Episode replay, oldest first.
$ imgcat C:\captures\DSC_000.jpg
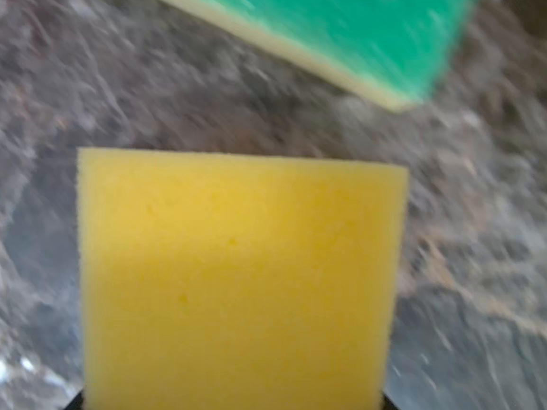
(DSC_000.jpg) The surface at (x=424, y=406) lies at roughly 11.5 cm from the camera.
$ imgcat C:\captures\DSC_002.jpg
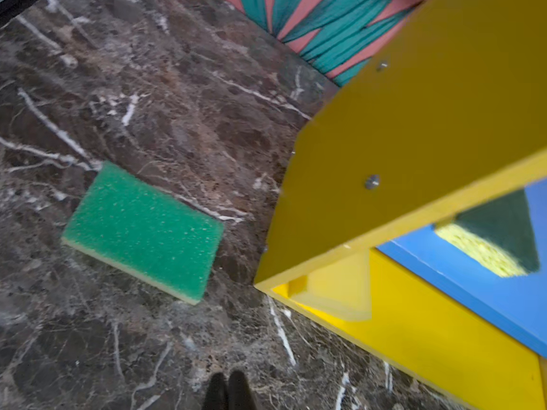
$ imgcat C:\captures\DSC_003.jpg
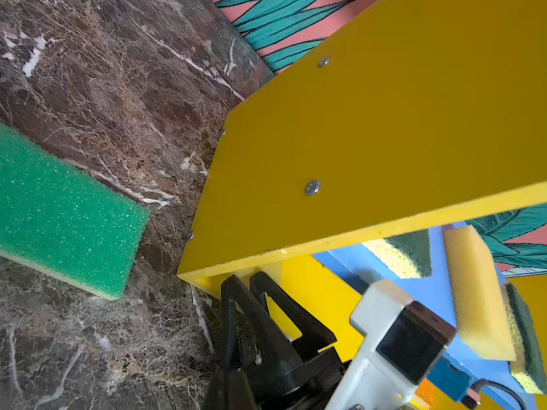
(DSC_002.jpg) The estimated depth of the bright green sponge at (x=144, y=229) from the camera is 24.2 cm.
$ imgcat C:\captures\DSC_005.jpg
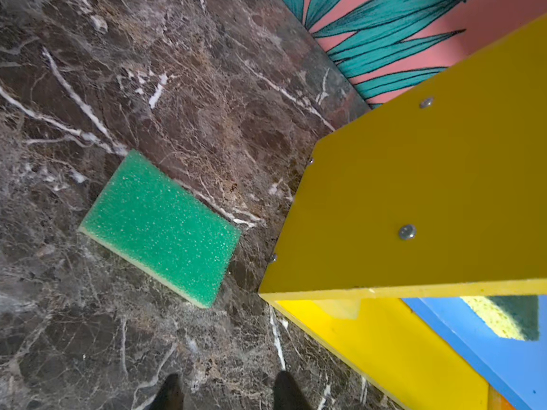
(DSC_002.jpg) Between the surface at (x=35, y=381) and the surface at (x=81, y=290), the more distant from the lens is the surface at (x=81, y=290).
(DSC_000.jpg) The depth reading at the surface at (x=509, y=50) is 10.5 cm.
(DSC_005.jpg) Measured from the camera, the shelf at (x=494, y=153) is 21.4 cm away.
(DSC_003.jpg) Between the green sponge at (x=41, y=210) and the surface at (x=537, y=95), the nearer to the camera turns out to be the surface at (x=537, y=95).
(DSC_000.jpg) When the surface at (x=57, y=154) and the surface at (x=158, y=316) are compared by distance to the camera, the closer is the surface at (x=158, y=316).
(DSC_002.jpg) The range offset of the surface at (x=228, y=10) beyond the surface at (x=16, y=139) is 21.6 cm.
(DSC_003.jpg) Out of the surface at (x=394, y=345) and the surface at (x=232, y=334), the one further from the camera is the surface at (x=232, y=334).
